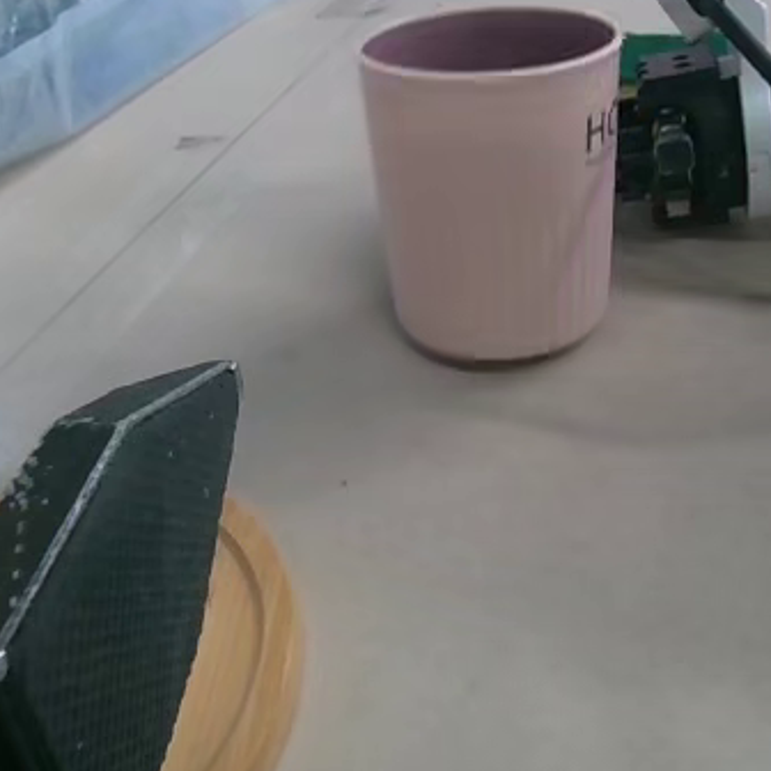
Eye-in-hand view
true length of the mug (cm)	11.6
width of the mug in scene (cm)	7.2
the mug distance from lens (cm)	26.3
